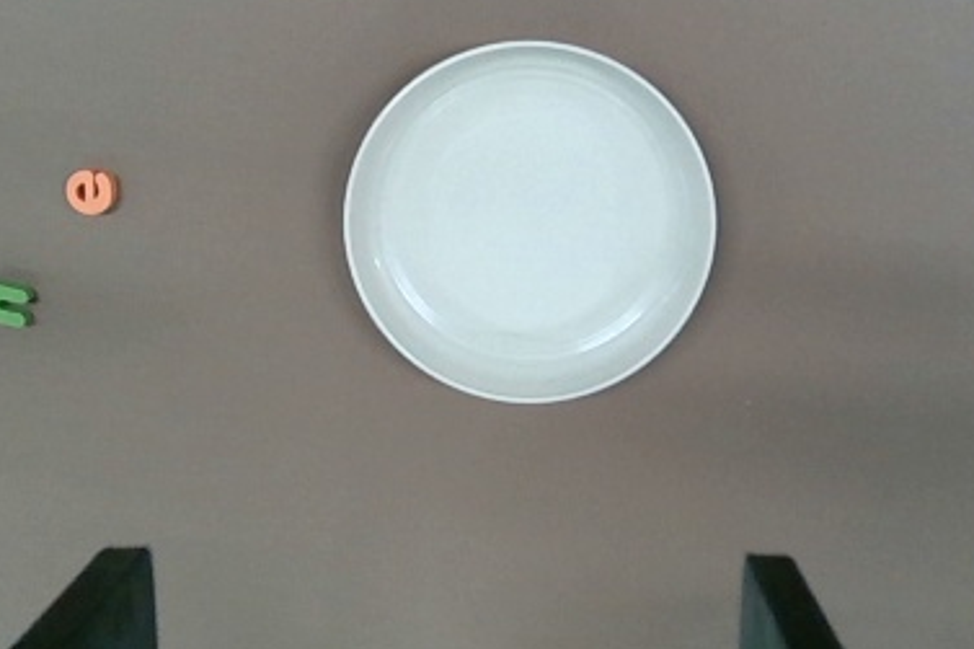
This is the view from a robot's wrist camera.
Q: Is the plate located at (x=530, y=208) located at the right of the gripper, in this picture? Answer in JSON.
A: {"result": true}
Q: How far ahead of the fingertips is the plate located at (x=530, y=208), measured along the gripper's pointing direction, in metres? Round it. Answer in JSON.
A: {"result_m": 0.39}
